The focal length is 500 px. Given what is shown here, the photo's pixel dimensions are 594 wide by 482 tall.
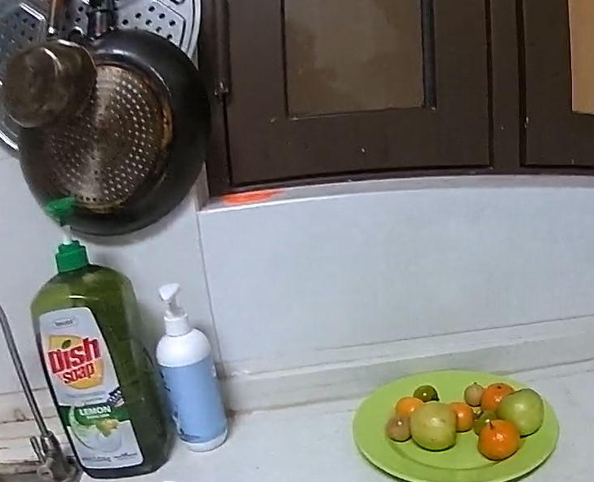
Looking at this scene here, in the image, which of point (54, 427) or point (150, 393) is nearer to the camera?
point (150, 393)

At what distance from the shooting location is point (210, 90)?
1.925 feet

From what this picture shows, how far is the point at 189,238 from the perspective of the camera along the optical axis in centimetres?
56.6

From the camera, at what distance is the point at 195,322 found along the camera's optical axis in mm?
587

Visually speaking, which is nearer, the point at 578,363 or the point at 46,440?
the point at 46,440

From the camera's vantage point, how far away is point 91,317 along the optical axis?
0.446 m

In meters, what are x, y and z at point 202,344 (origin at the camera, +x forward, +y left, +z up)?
(0.511, 0.100, -0.104)

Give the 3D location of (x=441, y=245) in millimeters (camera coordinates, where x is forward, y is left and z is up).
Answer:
(578, -170, -3)

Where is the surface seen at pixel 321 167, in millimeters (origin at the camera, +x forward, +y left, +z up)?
(622, -29, 92)

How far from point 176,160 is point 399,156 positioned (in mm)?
276

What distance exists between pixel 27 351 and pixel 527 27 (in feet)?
2.530

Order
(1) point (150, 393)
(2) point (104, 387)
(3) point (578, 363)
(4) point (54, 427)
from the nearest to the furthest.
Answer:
(2) point (104, 387) < (1) point (150, 393) < (4) point (54, 427) < (3) point (578, 363)

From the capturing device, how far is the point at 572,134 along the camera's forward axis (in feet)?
2.020

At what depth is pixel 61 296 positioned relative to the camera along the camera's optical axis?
44.7 cm

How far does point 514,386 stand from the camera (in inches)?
21.42

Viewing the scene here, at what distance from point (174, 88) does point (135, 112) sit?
4.5 cm

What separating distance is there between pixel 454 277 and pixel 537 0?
1.329ft

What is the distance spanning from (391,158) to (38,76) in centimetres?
42.3

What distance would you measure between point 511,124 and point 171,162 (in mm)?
426

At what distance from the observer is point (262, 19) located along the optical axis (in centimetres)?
58.2

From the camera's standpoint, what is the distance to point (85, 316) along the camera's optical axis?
0.445 metres

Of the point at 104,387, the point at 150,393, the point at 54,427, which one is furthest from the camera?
the point at 54,427
